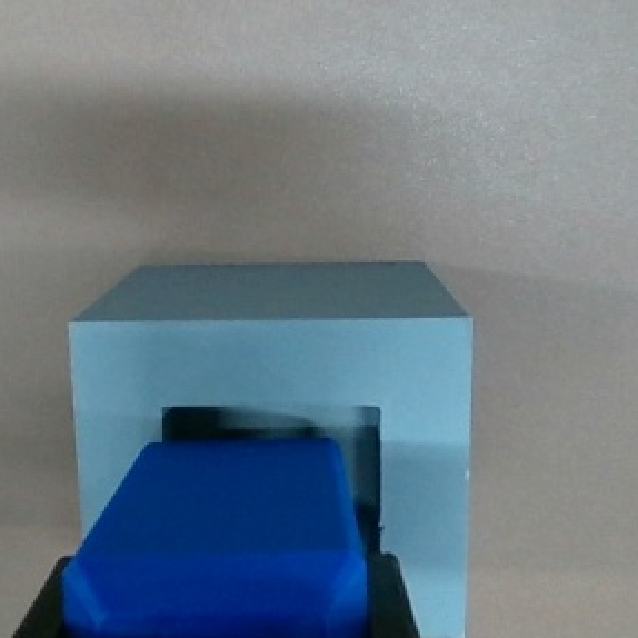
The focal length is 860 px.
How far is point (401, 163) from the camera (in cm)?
26.2
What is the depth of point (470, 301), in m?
0.27
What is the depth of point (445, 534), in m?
0.20
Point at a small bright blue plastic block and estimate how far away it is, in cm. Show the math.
Pixel: (216, 581)
Endpoints: (70, 632), (365, 624)
Apparent span = sqrt((365 - 70)^2 + (632 - 624)^2) = 295 px
True span: about 4.4 cm
Distance = focal length * true span / apparent span = 860 * 4.4 / 295 = 12.8 cm
